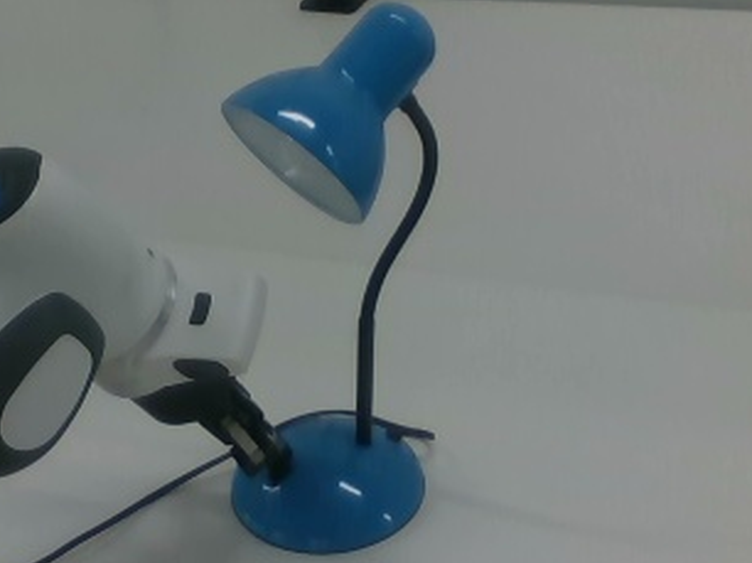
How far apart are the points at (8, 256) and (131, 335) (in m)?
0.107
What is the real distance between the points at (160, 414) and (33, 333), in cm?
16.5
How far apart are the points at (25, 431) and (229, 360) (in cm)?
13.0
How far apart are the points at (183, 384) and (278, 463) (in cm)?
15.9
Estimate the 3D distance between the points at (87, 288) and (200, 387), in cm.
13.5
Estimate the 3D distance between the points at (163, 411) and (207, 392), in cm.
3.1
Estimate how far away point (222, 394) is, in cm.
94.9
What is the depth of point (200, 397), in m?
0.939
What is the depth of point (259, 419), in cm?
100.8
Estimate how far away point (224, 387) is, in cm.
95.0
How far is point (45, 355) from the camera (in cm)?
80.8
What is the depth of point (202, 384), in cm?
93.5
